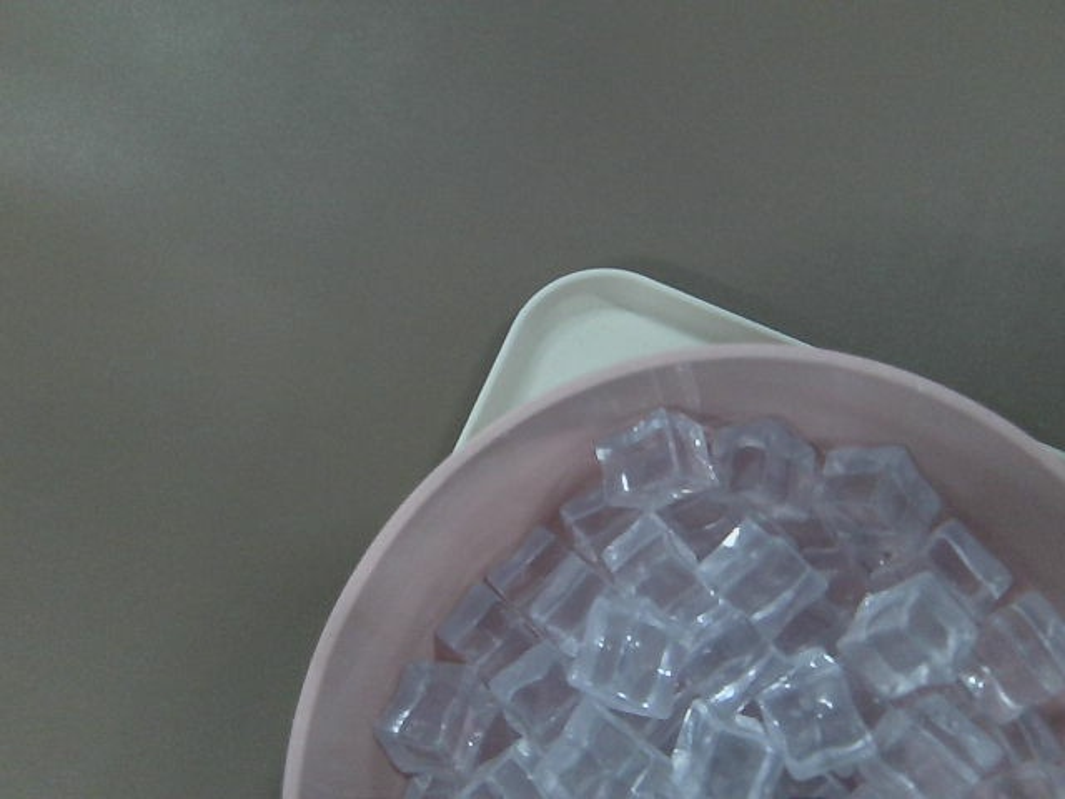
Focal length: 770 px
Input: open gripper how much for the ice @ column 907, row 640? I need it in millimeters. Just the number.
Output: 31
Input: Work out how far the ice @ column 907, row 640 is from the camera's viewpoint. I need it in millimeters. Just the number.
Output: 198
